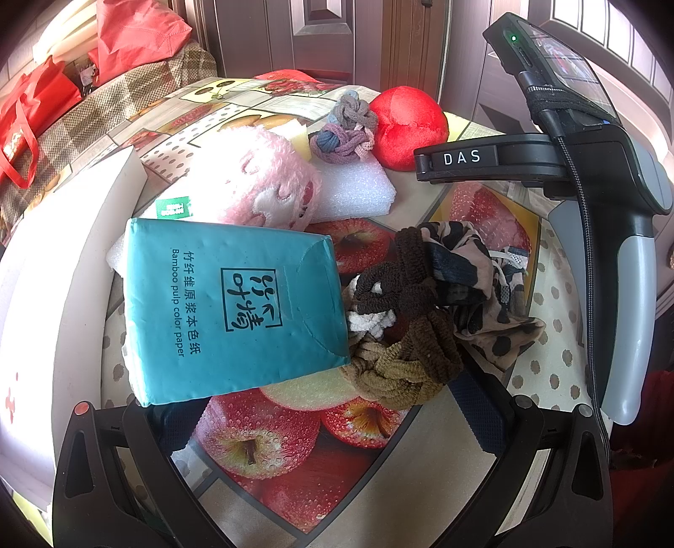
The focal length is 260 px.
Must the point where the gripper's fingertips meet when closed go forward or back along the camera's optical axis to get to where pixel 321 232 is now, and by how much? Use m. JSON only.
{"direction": "forward", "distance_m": 0.023}

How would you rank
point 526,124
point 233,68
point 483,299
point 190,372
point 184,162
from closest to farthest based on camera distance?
point 190,372
point 483,299
point 184,162
point 526,124
point 233,68

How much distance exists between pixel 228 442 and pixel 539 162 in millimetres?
176

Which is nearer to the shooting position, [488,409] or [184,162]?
[488,409]

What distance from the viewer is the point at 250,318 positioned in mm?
74

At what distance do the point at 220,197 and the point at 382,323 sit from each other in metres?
0.081

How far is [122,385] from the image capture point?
99 mm

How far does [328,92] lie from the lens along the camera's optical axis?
0.291m

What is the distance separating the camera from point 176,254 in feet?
0.211

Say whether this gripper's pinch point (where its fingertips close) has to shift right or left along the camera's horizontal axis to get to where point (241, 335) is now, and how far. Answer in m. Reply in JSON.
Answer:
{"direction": "left", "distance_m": 0.026}

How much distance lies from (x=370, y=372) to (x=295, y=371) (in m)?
0.028

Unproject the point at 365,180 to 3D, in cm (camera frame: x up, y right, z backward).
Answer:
(5.8, 2.0, -15.0)

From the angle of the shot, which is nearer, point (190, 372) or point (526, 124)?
point (190, 372)

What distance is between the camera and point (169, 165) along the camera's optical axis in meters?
0.220

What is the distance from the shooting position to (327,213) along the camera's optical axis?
5.99 inches

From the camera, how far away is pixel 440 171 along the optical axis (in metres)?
0.127

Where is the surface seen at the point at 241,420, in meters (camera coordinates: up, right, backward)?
(-0.063, -0.040, -0.096)

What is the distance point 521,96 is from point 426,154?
456mm

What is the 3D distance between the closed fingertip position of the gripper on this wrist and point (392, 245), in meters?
0.065

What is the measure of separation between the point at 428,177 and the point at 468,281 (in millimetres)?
73

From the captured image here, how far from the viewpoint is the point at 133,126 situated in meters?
0.326

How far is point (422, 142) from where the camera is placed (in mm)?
149

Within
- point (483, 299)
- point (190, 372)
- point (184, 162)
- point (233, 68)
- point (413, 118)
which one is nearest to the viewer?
point (190, 372)

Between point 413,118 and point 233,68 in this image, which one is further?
point 233,68

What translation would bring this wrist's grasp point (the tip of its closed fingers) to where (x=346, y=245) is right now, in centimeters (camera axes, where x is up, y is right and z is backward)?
(5.2, 0.8, -1.7)

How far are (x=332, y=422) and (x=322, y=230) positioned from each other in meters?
0.105

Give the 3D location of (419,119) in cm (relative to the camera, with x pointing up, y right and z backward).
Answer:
(10.3, 5.7, -14.2)
